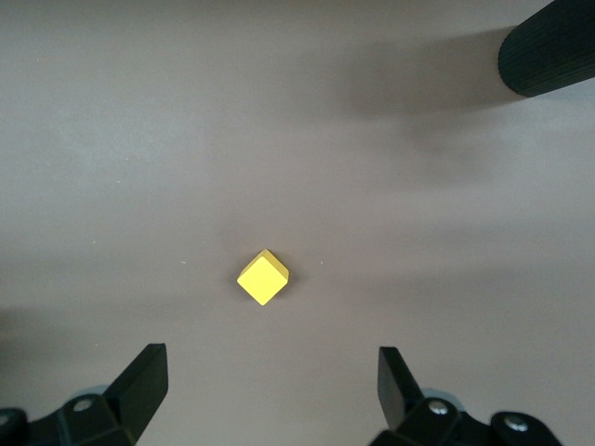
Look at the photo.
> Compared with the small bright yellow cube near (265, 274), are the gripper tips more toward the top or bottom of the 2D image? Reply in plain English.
The gripper tips are closer to the bottom edge than the small bright yellow cube near (265, 274).
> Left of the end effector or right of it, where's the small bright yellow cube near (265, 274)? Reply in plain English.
Relative to my fingers, the small bright yellow cube near (265, 274) is on my left.
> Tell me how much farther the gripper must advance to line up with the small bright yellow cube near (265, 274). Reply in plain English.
Counting only the direction the gripper points, the small bright yellow cube near (265, 274) is ahead of the jaw tips by 0.298 metres.
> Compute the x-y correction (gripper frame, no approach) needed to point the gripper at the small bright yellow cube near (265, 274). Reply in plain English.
The in-plane displacement from the gripper axis to the small bright yellow cube near (265, 274) amounts to 0.031 metres to the left and 0.039 metres down.
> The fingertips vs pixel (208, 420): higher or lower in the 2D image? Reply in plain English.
The fingertips are higher in the 2D image.
